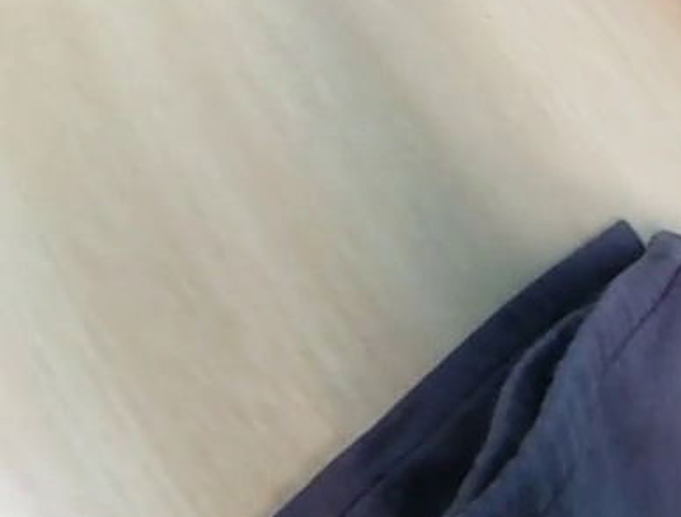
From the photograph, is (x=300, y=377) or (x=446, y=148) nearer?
(x=300, y=377)

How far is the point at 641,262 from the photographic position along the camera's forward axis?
22.7cm

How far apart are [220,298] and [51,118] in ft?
0.26

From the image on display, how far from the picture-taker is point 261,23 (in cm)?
23.6

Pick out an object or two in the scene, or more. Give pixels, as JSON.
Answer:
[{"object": "trousers", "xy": [655, 456]}]

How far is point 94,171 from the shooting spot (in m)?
0.21

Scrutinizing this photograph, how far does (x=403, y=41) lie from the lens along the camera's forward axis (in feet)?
0.81

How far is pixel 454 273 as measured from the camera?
0.23m

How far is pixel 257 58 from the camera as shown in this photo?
0.763 feet

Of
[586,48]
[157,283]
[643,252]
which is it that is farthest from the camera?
[586,48]

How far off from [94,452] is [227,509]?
0.04 metres

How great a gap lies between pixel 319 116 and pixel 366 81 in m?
0.02

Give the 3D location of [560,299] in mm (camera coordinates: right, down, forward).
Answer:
(69, 13, 226)

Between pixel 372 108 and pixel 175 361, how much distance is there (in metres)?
0.10

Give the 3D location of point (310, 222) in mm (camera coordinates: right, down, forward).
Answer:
(-9, -11, 221)

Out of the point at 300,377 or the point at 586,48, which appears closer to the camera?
the point at 300,377

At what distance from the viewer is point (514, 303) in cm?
22.4

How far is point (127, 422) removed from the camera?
0.19 meters
